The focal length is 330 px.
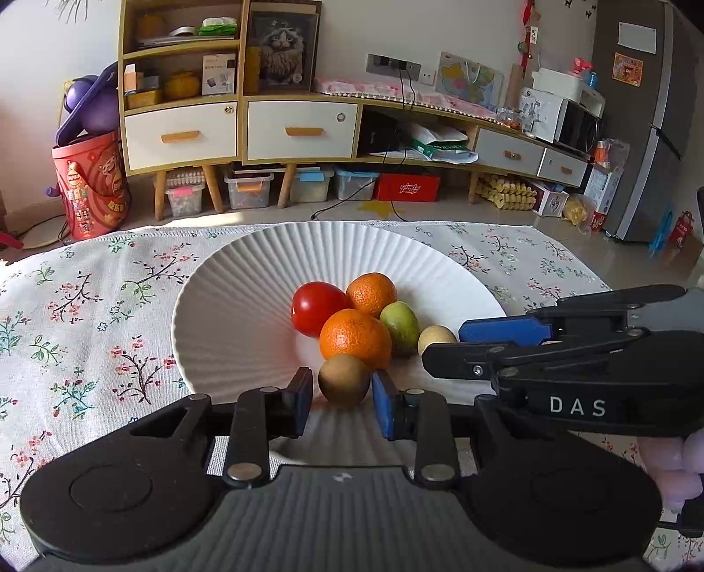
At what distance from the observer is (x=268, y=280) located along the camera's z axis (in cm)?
22.2

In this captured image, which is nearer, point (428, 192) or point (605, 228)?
point (428, 192)

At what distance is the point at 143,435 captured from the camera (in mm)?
70

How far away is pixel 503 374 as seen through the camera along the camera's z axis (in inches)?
4.01

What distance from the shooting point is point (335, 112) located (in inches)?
35.80

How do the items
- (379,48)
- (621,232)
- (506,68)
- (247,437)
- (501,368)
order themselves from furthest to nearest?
(621,232), (506,68), (379,48), (501,368), (247,437)

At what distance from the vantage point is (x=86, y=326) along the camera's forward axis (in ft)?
0.62

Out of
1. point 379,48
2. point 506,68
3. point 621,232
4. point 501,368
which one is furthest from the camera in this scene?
point 621,232

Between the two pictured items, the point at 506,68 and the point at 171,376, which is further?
the point at 506,68

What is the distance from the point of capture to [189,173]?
91.6 cm

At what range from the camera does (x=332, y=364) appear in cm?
14.4

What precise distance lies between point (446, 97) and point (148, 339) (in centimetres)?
133.2

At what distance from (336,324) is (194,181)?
0.99m

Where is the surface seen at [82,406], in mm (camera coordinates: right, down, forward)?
(-156, 63, 142)

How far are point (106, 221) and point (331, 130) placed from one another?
0.80 meters

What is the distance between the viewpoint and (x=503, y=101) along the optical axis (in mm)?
1297

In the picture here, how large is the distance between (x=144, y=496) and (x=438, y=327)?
16.1 centimetres

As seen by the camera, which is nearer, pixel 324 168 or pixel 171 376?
pixel 171 376

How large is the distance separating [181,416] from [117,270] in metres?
0.22

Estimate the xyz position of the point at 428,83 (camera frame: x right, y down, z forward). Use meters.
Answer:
(0.375, -0.945, 1.163)

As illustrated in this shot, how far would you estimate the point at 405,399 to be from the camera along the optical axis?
0.10m

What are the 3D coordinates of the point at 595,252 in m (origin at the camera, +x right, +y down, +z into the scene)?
(1.293, -0.250, 1.292)

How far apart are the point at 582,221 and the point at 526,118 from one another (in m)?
0.65
